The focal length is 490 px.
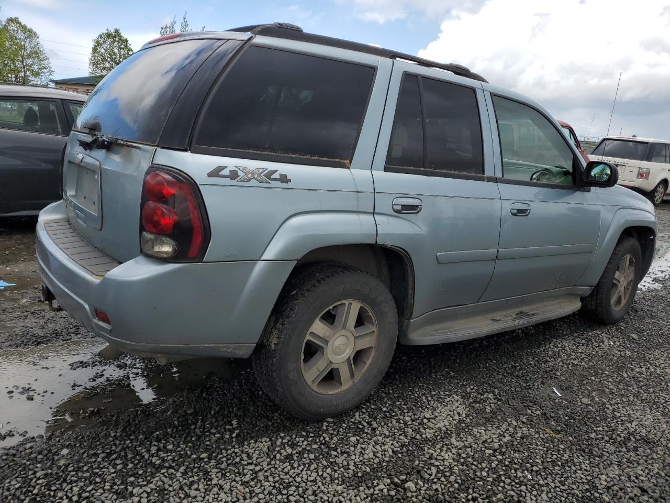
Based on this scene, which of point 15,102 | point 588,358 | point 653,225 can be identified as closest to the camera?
point 588,358

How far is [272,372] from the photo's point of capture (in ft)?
7.57

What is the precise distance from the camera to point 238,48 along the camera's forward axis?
7.34 feet

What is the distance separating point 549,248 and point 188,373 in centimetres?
251

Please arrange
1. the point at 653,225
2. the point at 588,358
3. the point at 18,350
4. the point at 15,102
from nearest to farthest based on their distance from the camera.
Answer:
the point at 18,350 < the point at 588,358 < the point at 653,225 < the point at 15,102

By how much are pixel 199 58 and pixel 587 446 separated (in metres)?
2.69

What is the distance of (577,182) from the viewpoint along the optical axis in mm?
3621

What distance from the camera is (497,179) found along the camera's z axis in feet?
10.2

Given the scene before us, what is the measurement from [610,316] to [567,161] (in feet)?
4.92

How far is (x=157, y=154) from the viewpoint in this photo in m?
2.04

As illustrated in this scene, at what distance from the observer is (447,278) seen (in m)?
2.86

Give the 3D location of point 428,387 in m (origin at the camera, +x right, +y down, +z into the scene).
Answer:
(0.57, 0.83, 2.99)

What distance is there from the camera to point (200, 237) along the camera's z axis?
198 centimetres

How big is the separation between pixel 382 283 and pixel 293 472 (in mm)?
1018

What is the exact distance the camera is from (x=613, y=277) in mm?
4109

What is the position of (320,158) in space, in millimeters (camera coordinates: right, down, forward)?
(-69, -444, 2361)

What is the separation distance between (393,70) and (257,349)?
1641 millimetres

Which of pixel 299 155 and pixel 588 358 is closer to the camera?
pixel 299 155

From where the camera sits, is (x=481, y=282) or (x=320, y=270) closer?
(x=320, y=270)

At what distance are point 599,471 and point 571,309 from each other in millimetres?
1684

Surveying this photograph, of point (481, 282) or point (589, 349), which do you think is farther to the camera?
point (589, 349)

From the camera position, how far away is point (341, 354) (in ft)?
8.29

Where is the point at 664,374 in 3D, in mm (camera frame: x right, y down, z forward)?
(2299, 856, 3443)
